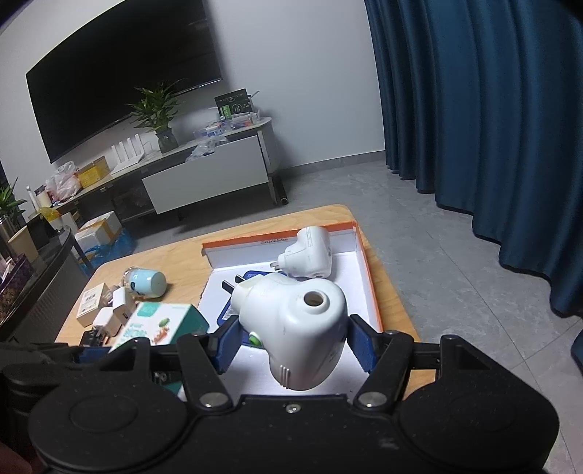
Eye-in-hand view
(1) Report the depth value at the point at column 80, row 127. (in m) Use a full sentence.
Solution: The point at column 80, row 127 appears at a camera distance of 1.208 m.
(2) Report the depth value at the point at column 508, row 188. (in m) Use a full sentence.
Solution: The point at column 508, row 188 appears at a camera distance of 0.691 m.
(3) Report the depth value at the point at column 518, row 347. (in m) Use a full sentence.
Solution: The point at column 518, row 347 appears at a camera distance of 0.526 m.
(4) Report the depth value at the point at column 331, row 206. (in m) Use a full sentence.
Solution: The point at column 331, row 206 appears at a camera distance of 0.511 m.
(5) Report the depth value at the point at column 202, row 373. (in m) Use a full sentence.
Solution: The point at column 202, row 373 appears at a camera distance of 0.069 m.
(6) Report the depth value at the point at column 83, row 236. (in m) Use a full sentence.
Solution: The point at column 83, row 236 appears at a camera distance of 1.109 m.
